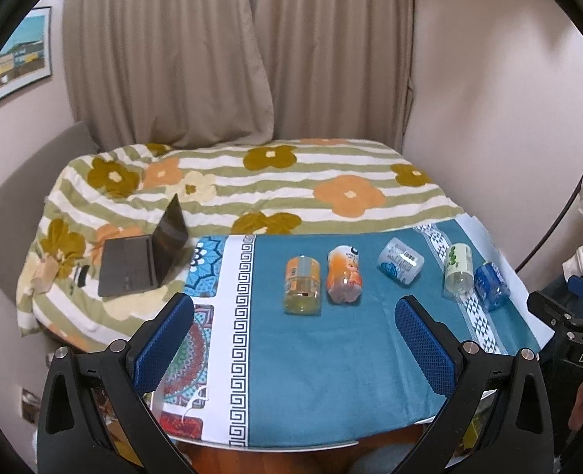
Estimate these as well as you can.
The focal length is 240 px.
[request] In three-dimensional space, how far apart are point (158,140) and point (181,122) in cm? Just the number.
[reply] 20.5
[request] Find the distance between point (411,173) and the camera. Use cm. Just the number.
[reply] 108.1
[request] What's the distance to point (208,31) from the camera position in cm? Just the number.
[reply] 85.9
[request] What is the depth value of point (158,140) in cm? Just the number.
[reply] 132.0
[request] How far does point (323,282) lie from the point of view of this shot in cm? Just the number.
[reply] 43.0
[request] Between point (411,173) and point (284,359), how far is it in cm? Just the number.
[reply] 110.3
